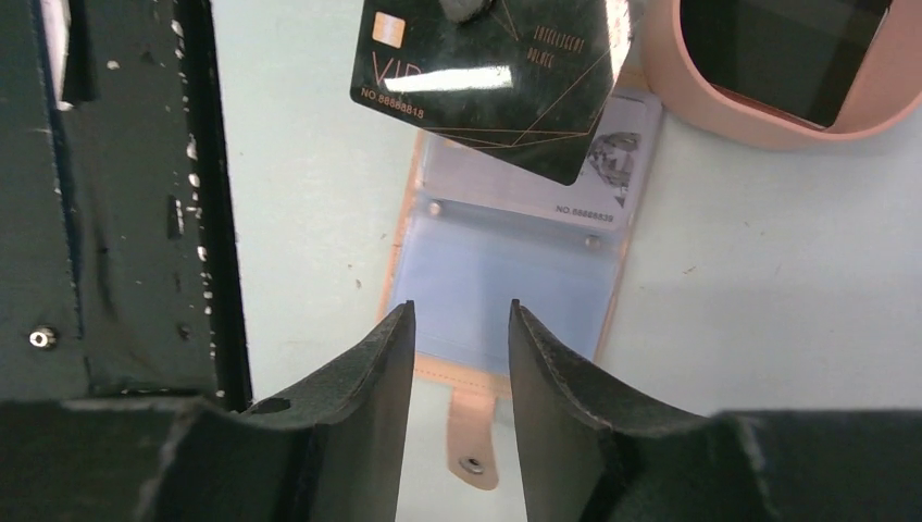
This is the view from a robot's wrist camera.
Q: Would translating the gripper in the image's +x direction increase its horizontal distance from the black VIP card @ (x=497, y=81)? Return JSON.
A: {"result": false}
Q: Which vertical direction in the image is the card holder @ (x=510, y=236) from the black VIP card? Answer up or down. Return JSON.
A: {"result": "down"}
Q: Relative to the gripper, is the card holder @ (x=510, y=236) positioned on the left or the right in this image? Return JSON.
A: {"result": "right"}
